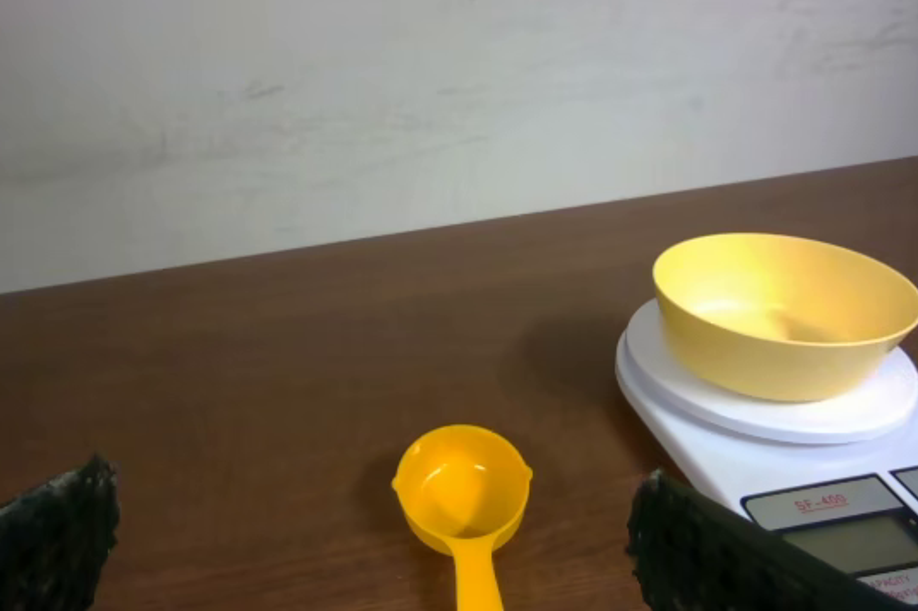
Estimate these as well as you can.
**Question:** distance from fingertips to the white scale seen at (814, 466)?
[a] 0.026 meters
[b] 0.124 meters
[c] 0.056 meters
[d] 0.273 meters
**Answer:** d

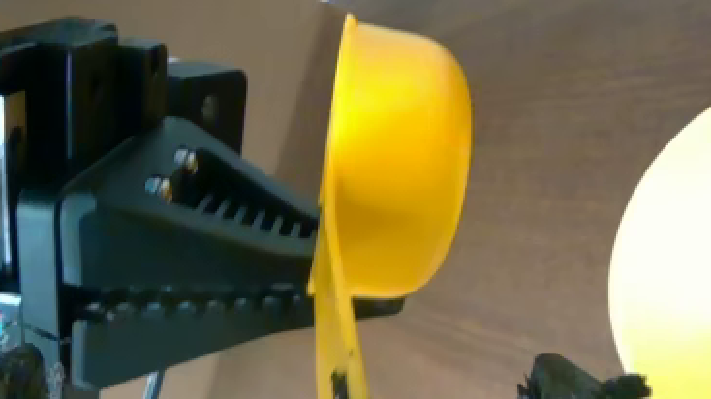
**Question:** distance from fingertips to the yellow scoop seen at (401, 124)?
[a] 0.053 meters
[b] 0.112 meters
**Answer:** a

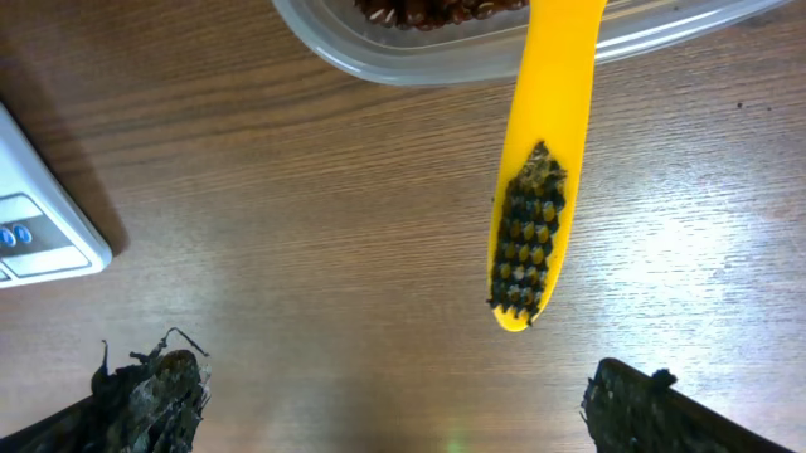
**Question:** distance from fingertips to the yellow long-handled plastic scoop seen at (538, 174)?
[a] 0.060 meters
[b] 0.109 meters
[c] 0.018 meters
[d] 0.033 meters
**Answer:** a

